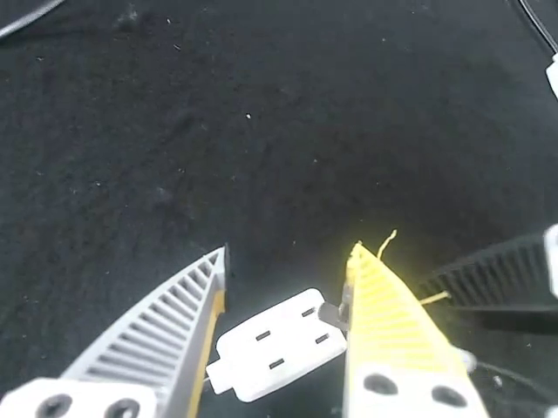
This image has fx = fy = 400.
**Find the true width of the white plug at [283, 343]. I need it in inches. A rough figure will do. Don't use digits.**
one inch

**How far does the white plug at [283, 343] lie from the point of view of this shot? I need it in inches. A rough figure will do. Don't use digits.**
seven inches

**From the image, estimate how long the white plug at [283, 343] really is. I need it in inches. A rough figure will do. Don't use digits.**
two inches

